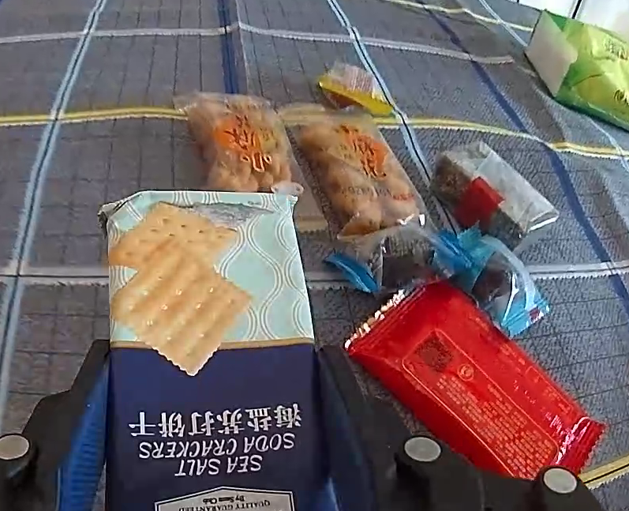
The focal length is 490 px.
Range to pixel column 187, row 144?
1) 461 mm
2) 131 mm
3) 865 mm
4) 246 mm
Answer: 4)
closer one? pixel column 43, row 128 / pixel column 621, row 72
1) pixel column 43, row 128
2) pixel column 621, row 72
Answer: 1)
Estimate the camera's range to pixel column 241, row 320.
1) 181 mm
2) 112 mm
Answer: 2)
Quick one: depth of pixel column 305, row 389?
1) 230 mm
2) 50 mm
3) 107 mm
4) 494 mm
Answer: 3)
